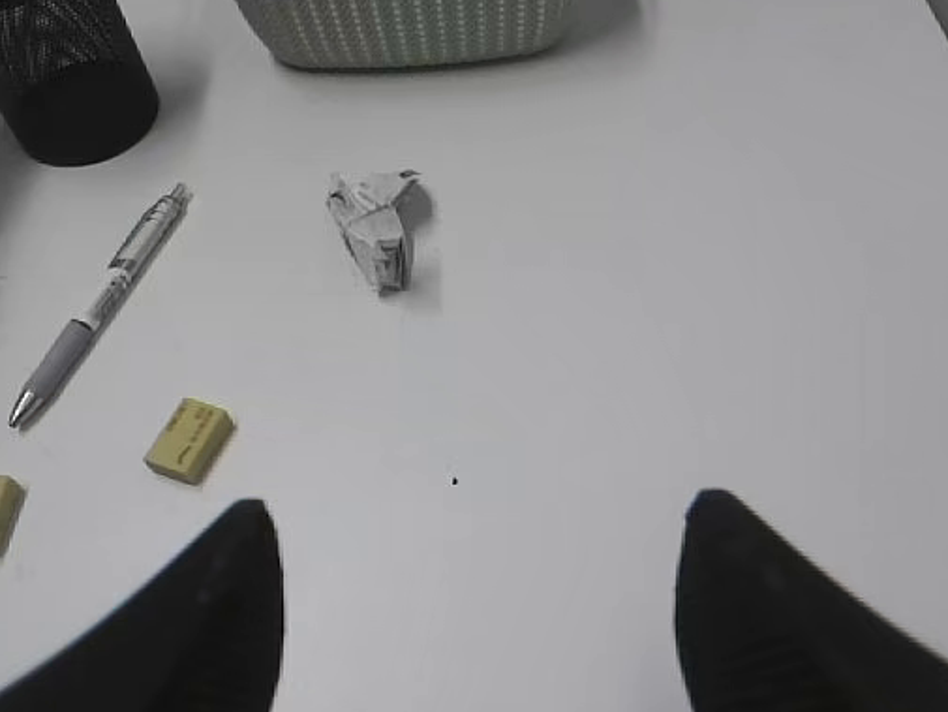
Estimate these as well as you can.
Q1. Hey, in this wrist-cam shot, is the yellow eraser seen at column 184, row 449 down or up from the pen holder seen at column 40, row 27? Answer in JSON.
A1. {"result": "down"}

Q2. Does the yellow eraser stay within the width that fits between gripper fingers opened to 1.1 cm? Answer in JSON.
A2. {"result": false}

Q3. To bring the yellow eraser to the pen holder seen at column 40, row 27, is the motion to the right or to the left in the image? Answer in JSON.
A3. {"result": "left"}

